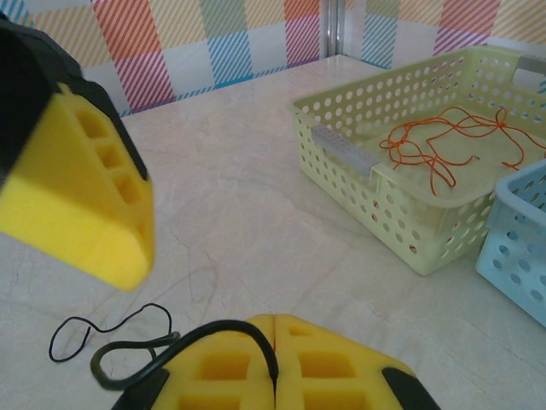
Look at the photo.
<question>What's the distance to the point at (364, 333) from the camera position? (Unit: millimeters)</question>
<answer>It's roughly 235 millimeters from the lens.</answer>
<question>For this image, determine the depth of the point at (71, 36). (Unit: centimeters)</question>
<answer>Around 52.6 centimeters.</answer>
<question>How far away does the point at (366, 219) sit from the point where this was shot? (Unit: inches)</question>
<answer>About 11.9 inches from the camera.</answer>
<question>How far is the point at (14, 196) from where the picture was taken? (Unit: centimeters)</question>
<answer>Maybe 9.6 centimeters.</answer>
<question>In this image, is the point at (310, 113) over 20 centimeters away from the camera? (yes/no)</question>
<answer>Yes.</answer>
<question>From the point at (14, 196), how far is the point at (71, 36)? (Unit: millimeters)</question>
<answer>roughly 559 millimeters</answer>
